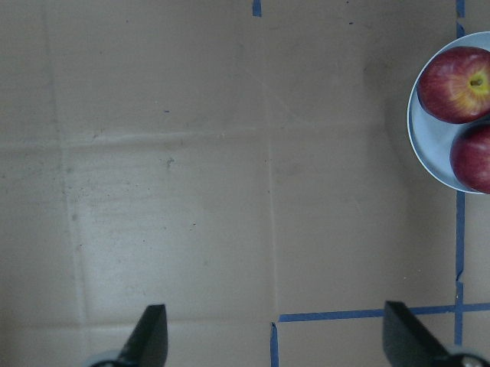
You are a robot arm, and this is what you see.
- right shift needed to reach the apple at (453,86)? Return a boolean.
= True
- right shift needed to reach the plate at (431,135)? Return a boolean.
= True
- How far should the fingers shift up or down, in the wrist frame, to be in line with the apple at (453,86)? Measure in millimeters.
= 132 up
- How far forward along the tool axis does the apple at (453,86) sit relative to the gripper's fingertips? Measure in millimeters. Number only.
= 208
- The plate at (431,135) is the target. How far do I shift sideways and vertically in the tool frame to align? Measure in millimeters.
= 204 right, 85 up
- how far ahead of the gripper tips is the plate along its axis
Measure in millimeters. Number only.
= 269
